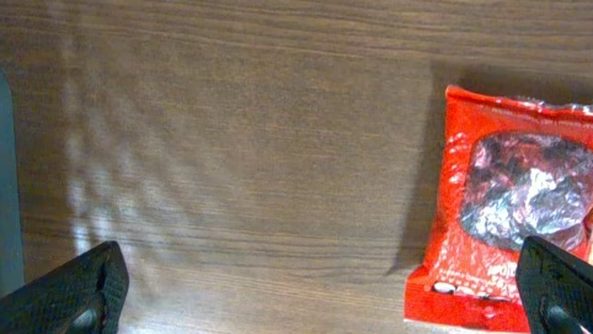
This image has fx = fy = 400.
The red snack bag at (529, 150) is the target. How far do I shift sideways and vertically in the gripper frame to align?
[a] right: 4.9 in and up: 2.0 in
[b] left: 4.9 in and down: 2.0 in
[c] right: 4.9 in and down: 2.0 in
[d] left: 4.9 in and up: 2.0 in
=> c
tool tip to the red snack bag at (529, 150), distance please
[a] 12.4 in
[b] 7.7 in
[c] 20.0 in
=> b
